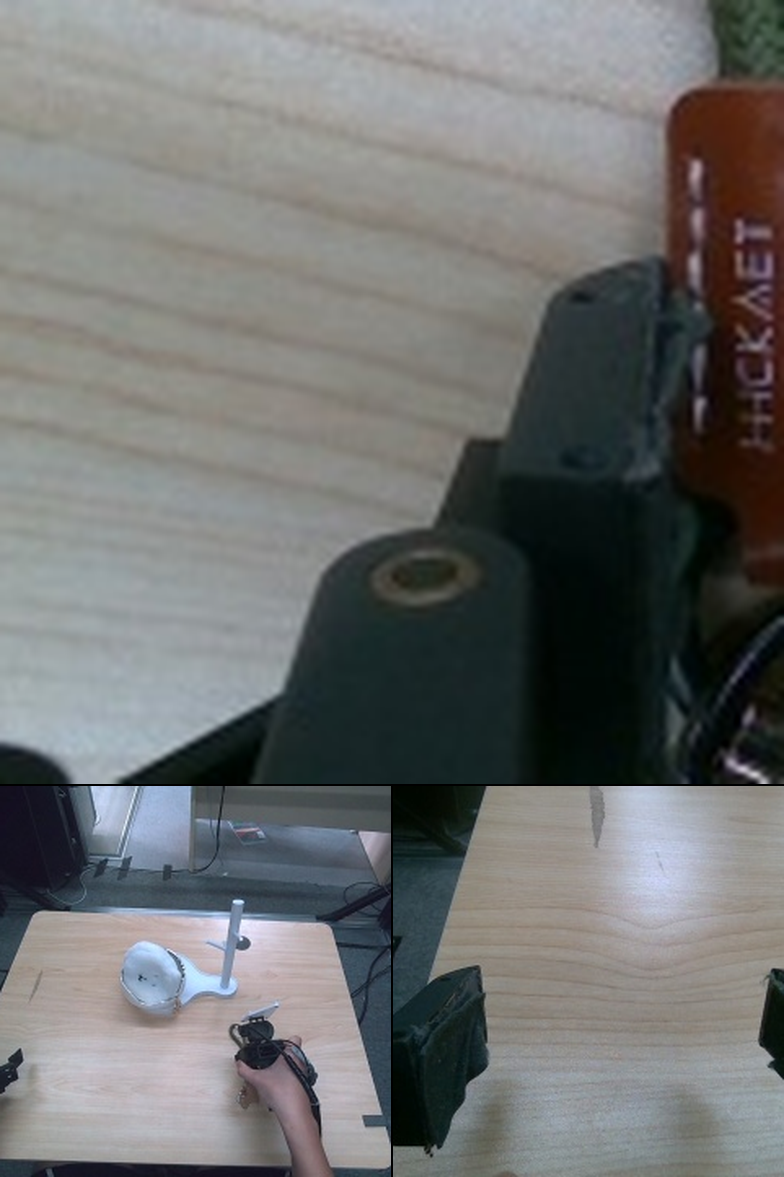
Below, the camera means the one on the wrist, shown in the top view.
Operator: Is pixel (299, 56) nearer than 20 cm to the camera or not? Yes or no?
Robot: Yes.
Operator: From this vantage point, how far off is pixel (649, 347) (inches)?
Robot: Measured from the camera, pixel (649, 347) is 3.2 in away.
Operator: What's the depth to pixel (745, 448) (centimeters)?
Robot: Relative to the camera, pixel (745, 448) sits at a depth of 8.4 cm.
